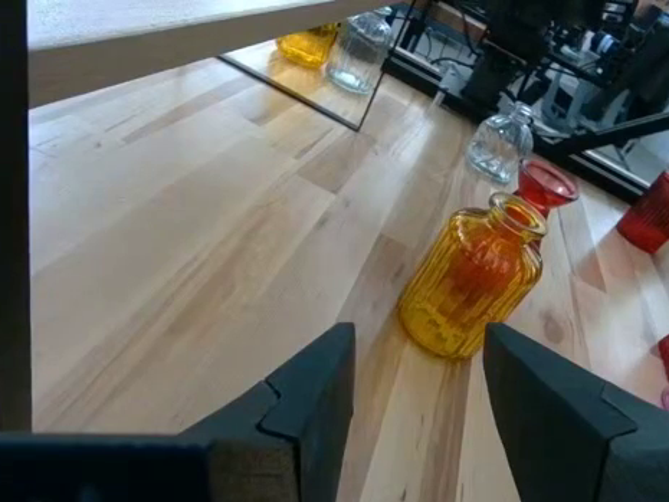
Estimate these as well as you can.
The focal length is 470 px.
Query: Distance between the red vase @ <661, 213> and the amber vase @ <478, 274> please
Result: My estimate is 418 mm.
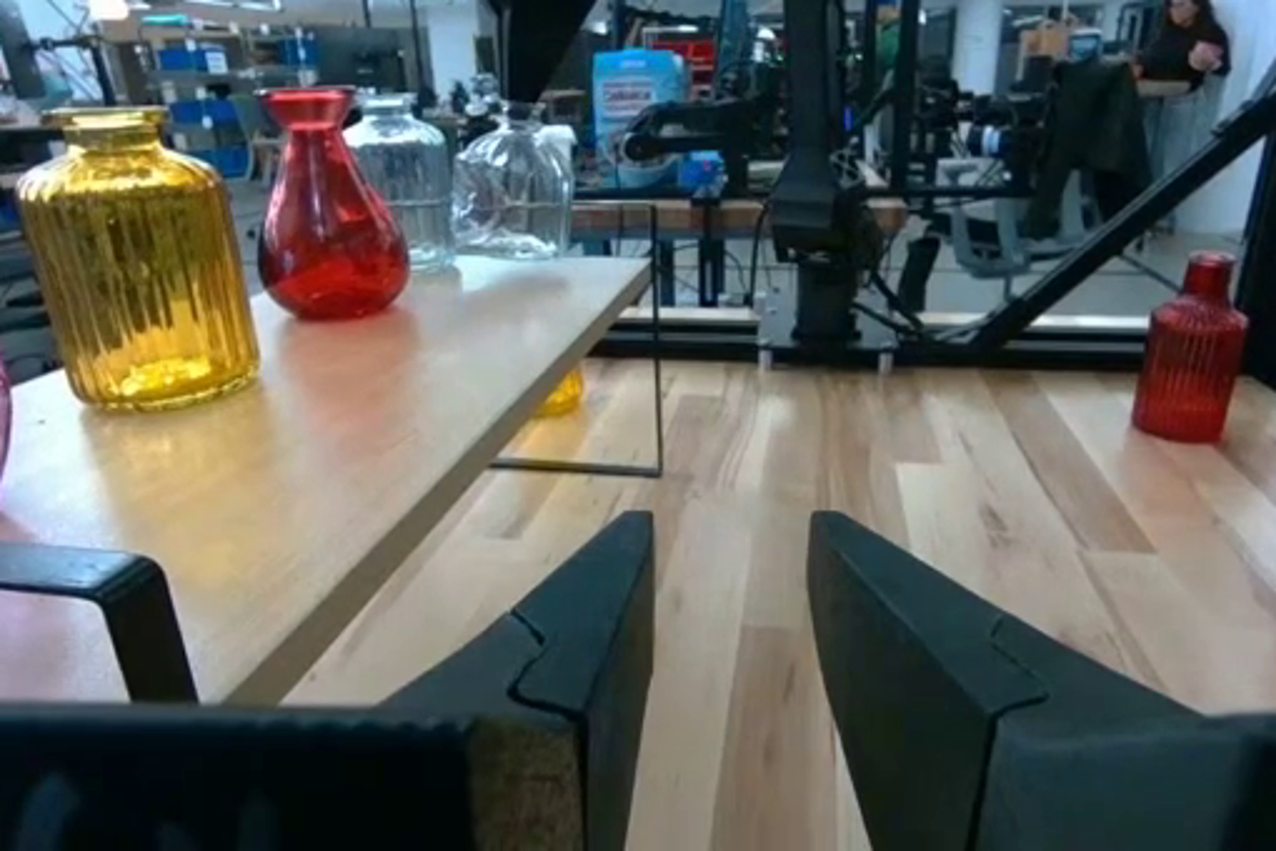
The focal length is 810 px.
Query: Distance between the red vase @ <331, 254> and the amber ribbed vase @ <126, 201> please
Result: My estimate is 119 mm.
